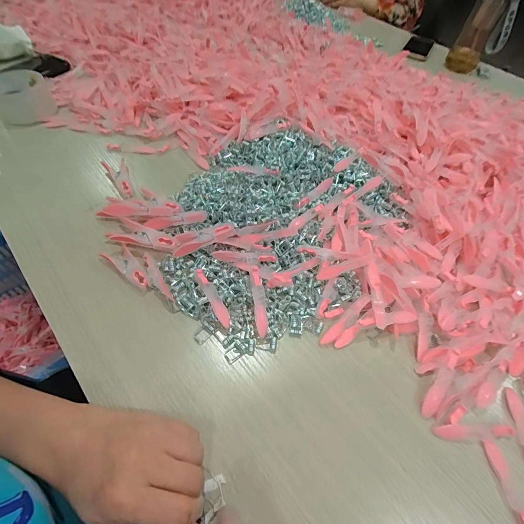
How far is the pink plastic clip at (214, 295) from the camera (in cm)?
33.0
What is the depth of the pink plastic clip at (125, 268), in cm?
34.6
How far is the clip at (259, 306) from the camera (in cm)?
32.7
